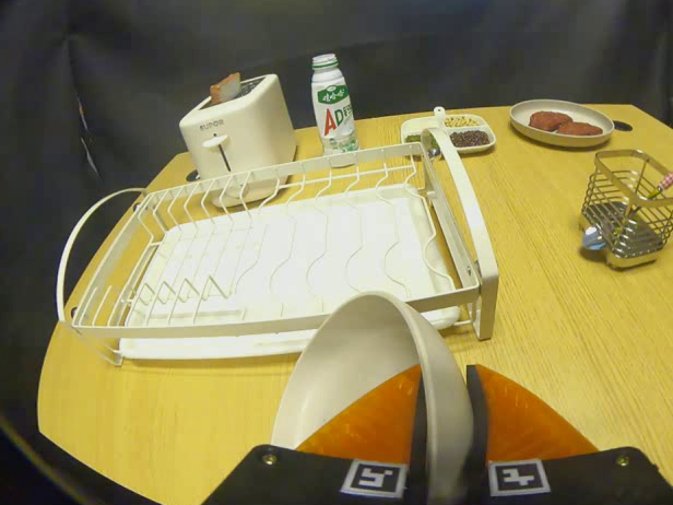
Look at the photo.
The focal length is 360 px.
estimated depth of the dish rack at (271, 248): 42.1cm
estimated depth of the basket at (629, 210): 24.6cm
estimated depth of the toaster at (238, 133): 43.3cm
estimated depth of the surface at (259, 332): 26.4cm
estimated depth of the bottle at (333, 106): 46.4cm
